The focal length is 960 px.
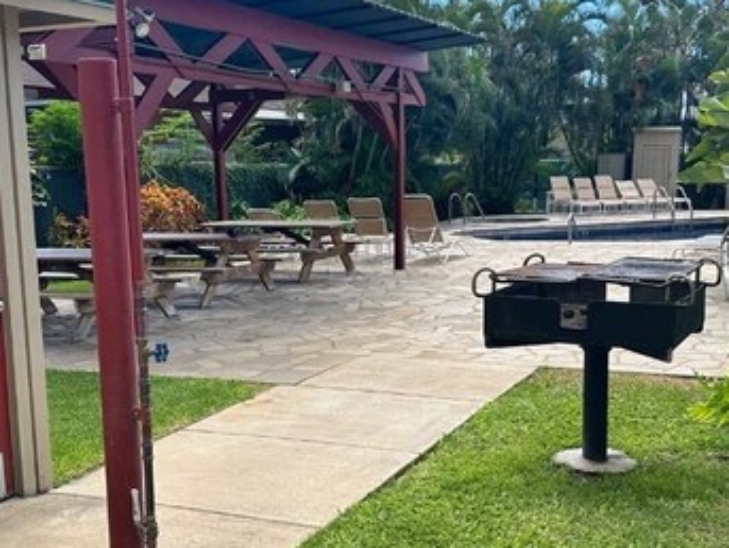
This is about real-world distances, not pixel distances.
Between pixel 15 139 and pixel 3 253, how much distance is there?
1.68ft

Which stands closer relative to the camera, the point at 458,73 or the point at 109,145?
the point at 109,145

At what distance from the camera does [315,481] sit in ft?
15.1

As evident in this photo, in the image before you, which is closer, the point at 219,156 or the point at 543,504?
the point at 543,504

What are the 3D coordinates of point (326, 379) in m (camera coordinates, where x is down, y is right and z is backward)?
(0.76, -0.28, -6.90)

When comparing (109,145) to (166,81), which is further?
(166,81)

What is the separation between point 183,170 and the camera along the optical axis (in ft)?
67.8

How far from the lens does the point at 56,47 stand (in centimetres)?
776

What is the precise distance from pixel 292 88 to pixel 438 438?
7.60 m

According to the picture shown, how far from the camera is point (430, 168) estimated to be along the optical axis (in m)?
25.3

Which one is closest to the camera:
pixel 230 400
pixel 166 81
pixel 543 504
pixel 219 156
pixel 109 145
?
pixel 109 145

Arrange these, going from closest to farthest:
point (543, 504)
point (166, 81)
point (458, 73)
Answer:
1. point (543, 504)
2. point (166, 81)
3. point (458, 73)

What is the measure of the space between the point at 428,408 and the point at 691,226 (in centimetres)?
1699

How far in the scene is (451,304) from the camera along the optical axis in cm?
1039

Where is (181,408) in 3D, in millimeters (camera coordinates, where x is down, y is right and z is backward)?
(865, -1170, -6112)

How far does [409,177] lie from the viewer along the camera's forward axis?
24725 millimetres

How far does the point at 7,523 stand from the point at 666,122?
90.4ft

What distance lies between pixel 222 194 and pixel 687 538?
12.5 metres

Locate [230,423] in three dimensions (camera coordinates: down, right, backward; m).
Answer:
(0.90, -0.81, -5.74)

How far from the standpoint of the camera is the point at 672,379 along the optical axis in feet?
21.1

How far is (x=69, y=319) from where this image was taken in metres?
10.2

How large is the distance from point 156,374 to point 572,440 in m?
3.39

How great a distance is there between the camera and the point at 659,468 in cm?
456
